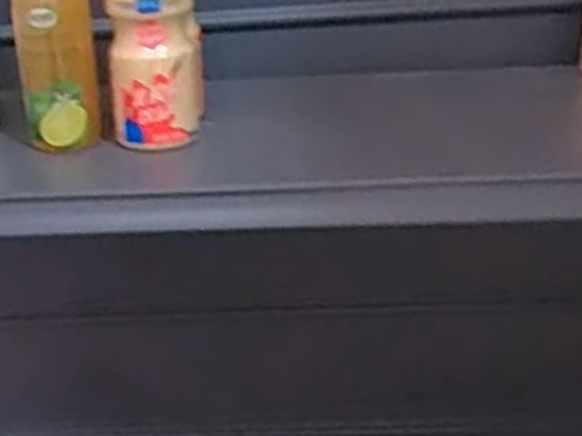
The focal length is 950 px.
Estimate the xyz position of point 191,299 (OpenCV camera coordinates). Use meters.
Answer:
(-0.116, 0.093, 1.072)

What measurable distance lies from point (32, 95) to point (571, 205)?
0.382m

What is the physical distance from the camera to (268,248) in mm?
1062

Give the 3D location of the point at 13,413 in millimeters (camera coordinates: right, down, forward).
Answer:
(-329, 230, 1072)

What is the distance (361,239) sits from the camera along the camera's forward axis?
107.7 cm

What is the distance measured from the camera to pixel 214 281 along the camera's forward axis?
3.510 feet

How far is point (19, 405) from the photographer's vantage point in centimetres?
107.1

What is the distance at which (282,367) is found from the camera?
1.106 meters

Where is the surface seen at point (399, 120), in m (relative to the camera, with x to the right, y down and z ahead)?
(0.100, -0.091, 0.935)

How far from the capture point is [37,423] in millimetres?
1079

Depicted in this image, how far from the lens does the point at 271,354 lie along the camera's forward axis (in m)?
1.099

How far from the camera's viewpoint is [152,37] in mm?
685

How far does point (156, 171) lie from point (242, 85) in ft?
0.367

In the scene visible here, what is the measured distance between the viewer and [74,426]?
1.085 meters

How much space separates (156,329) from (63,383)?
0.419 feet
